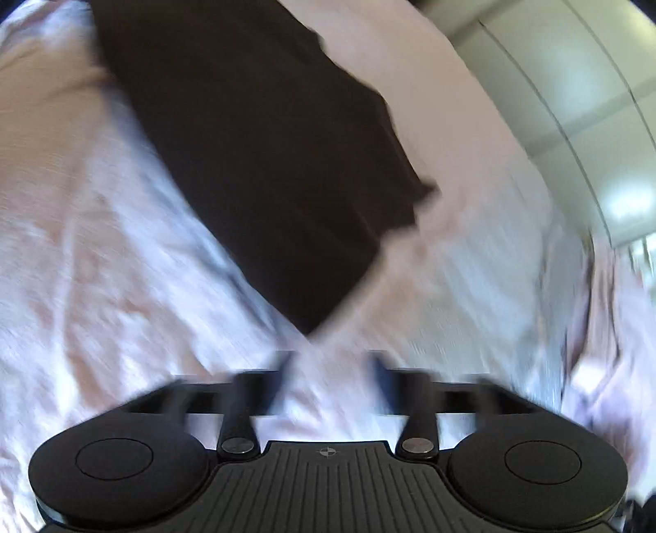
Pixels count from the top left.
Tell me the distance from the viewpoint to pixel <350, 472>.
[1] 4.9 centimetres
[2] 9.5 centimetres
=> [1]
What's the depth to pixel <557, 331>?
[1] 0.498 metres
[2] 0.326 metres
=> [1]
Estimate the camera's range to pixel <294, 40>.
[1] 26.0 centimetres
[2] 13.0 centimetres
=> [1]
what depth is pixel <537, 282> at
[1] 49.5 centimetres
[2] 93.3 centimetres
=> [1]
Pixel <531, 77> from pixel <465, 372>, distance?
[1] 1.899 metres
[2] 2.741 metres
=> [1]
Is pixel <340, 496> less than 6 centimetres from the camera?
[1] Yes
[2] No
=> [1]
